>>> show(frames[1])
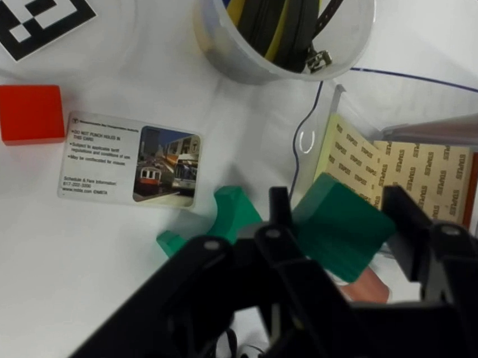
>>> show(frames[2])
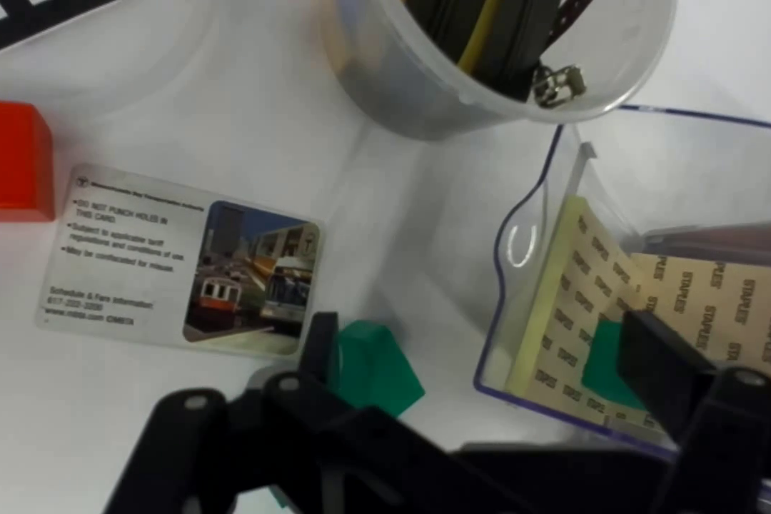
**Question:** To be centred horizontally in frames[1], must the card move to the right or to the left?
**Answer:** right

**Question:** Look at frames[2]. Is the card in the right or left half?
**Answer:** left

